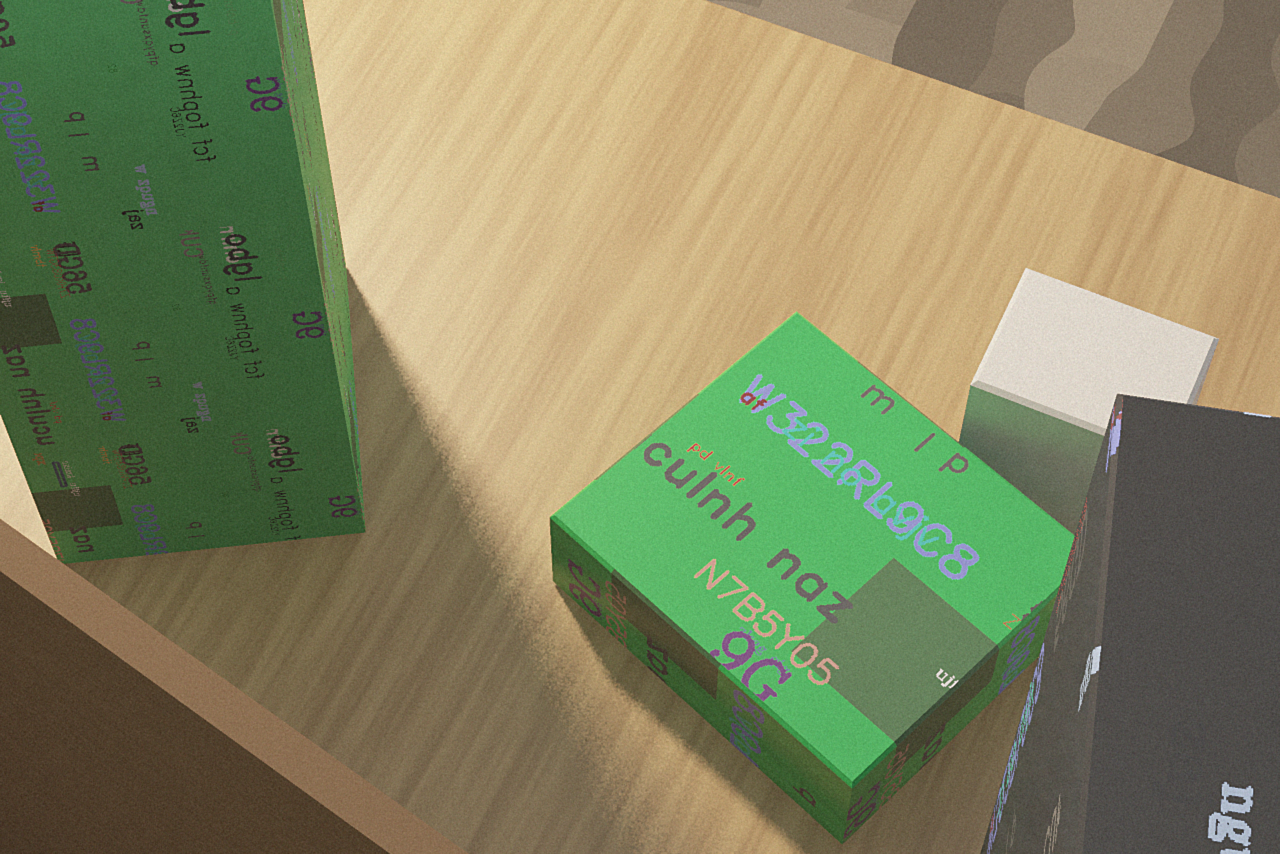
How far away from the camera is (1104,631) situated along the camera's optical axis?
0.323 meters

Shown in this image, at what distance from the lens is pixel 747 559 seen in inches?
19.15

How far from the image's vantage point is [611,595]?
493mm

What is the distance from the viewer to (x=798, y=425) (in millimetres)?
503

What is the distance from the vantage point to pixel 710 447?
0.500m

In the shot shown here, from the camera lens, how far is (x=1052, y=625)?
1.286ft

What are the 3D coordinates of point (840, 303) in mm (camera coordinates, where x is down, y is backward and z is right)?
(-27, -552, 44)

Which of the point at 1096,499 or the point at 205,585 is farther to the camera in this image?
the point at 205,585

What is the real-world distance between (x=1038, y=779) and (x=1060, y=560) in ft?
0.382

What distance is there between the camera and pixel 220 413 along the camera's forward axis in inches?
18.76

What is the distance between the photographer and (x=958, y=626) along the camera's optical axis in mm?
479

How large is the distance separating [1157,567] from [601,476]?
0.184 m

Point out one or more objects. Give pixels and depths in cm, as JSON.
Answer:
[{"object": "box", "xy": [815, 571], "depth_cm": 48.5}]

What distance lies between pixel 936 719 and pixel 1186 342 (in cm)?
9.1

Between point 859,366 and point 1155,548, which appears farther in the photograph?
point 859,366

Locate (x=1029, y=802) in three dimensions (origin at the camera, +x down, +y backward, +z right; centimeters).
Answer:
(5.7, -38.5, 6.0)

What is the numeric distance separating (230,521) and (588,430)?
7.8 centimetres

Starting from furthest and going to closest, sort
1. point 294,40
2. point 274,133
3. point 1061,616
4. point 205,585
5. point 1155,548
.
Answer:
point 205,585 → point 294,40 → point 274,133 → point 1061,616 → point 1155,548
